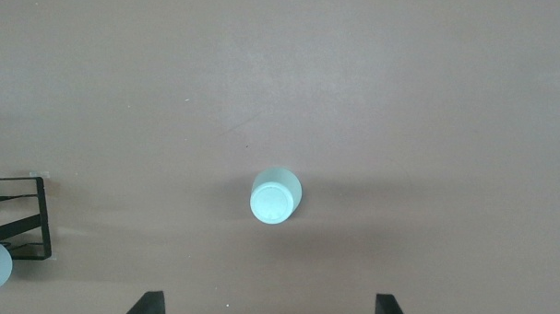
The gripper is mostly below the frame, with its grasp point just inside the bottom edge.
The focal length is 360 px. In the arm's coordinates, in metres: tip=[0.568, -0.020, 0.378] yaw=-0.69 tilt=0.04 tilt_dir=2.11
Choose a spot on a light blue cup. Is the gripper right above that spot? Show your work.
Light blue cup: at (275, 198)
Spot straight below the gripper: (296, 190)
Error right in the image: about -0.026 m
Error up in the image: about -0.003 m
Image right, in the arm's axes = (cos(yaw), sin(yaw)) = (cos(-0.69), sin(-0.69)) = (0.771, -0.637)
Image up, in the arm's axes = (-sin(yaw), cos(yaw)) = (0.637, 0.771)
Move = error right * image right + error up * image up = -0.026 * (0.771, -0.637) + (-0.003) * (0.637, 0.771) = (-0.022, 0.014) m
New position = tip + move = (0.568, -0.020) + (-0.022, 0.014) = (0.546, -0.006) m
Distance to move = sqrt((-0.022)^2 + 0.014^2) = 0.026 m
Lined up (within 0.02 m)? 0.026 >= 0.02, so no
